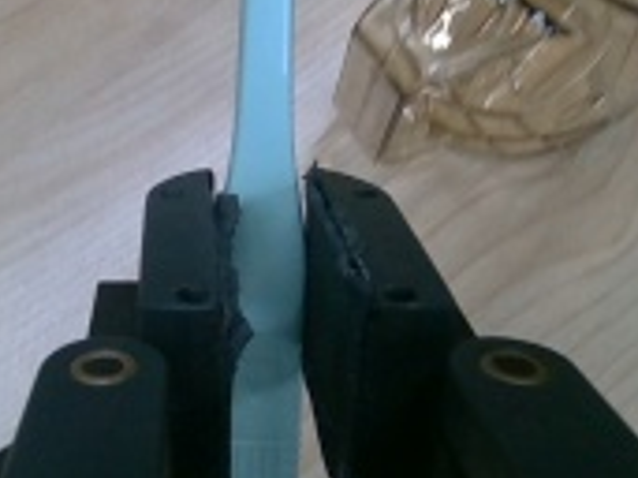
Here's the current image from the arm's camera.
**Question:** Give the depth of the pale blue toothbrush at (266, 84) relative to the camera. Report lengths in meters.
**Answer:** 0.098m.

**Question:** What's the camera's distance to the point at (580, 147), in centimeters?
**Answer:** 26.5cm.

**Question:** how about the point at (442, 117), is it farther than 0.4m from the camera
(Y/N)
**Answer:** N.

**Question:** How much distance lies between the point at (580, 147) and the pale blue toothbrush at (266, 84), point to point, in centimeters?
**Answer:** 18.8cm.

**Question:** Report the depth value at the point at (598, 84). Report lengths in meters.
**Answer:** 0.195m.

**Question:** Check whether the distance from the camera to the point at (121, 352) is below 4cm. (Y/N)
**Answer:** N.

